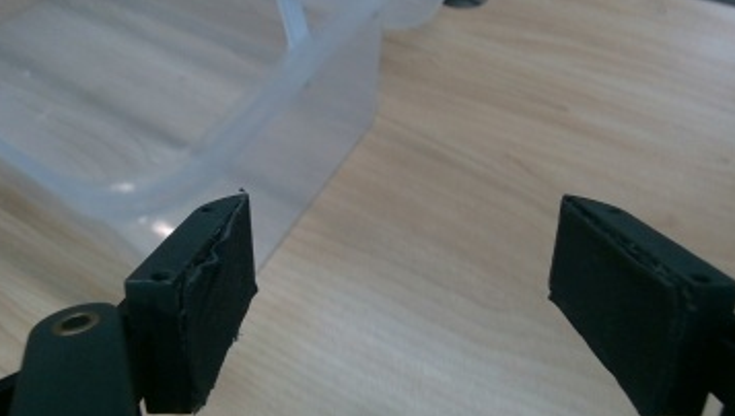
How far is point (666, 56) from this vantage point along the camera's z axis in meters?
0.324

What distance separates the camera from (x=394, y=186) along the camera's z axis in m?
0.258

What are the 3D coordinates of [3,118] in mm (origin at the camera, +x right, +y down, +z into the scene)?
(-238, -59, 286)

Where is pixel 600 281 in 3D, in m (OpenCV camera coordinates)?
(0.043, 0.013, 0.083)

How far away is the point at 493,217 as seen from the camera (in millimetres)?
247

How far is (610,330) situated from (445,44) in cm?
28.9

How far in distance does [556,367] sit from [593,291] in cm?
13.8

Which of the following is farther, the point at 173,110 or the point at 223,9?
the point at 223,9

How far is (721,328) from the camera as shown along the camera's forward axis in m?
0.066

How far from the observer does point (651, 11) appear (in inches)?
14.02

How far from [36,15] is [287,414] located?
36.9 centimetres

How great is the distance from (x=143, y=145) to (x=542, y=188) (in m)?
0.241

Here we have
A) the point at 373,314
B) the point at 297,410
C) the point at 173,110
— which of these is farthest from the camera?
the point at 173,110

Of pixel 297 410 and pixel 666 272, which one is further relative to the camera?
pixel 297 410

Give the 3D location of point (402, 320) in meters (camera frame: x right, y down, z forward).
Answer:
(0.017, 0.053, 0.215)

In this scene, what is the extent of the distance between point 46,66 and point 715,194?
0.444 m

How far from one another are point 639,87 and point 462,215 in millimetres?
171

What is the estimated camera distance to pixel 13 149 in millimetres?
262

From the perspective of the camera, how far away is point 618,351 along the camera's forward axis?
79 mm

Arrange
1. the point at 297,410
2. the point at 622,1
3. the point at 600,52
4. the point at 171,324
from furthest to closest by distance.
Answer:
1. the point at 622,1
2. the point at 600,52
3. the point at 297,410
4. the point at 171,324

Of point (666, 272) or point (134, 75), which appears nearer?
point (666, 272)

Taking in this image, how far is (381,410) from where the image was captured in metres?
0.193

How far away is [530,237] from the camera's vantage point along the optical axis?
24.0cm
